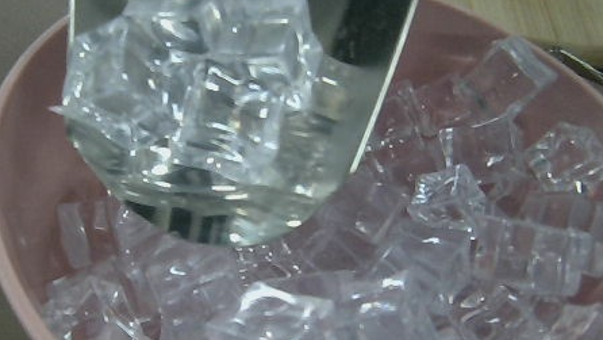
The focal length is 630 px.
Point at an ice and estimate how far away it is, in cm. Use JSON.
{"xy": [571, 160], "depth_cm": 21.8}
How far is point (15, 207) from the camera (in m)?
0.19
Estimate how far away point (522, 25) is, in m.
0.36
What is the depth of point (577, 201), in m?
0.21
